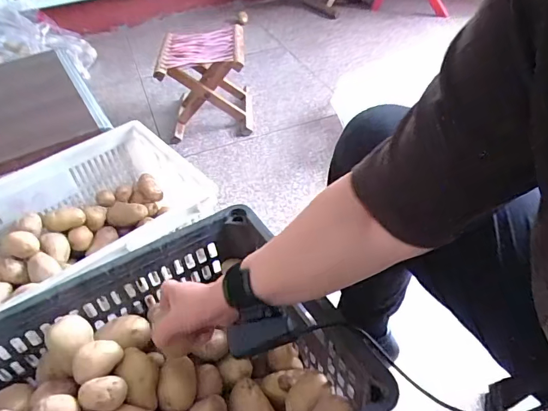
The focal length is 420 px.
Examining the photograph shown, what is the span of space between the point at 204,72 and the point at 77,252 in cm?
80.0

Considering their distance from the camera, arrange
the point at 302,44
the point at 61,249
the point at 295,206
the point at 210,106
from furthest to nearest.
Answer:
the point at 302,44, the point at 210,106, the point at 295,206, the point at 61,249

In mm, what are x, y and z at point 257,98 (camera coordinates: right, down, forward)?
(-64, -405, 1595)

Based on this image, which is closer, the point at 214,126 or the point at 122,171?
the point at 122,171

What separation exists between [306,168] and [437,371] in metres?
0.637

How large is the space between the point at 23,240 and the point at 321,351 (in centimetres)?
56.1

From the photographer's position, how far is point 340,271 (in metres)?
0.387

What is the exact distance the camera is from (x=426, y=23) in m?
2.027

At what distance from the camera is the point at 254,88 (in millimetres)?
1647

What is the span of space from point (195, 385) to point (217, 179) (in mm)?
694

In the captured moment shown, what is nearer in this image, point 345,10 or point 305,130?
point 305,130

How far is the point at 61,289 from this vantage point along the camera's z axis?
1.732 ft

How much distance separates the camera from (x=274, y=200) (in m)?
1.083

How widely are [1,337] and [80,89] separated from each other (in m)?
0.708

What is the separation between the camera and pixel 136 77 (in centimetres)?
183.8

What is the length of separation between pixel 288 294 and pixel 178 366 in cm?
21.8

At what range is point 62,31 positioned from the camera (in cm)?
215.4

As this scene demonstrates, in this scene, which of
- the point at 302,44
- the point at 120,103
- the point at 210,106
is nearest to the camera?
the point at 210,106

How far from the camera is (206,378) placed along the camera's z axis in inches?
22.35

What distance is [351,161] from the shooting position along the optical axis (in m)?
0.490

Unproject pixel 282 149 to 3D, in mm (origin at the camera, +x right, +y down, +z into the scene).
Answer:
(25, -170, 1282)

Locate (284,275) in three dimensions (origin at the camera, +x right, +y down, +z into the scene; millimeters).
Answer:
(10, 66, 397)

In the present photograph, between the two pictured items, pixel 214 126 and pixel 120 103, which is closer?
pixel 214 126
